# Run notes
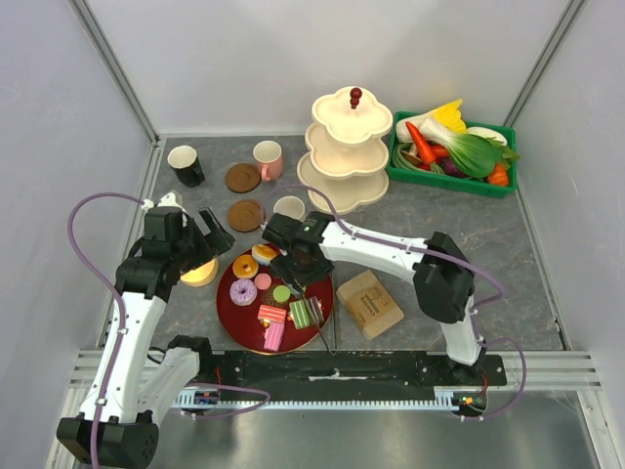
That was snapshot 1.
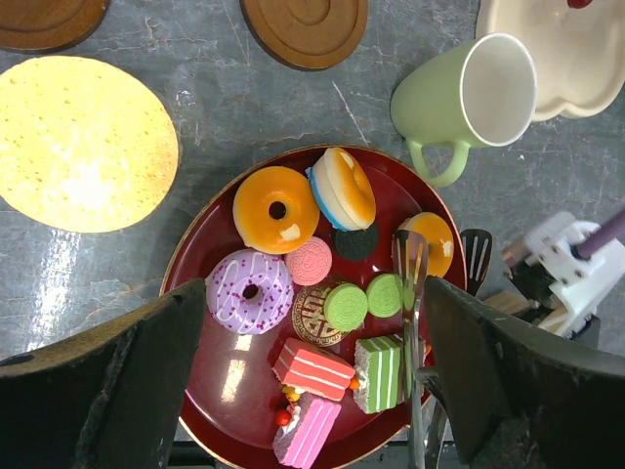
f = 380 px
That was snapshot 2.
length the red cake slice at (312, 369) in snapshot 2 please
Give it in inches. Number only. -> 2.8
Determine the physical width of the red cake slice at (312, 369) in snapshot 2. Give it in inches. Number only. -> 1.5
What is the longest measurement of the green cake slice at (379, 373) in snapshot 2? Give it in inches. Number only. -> 2.7
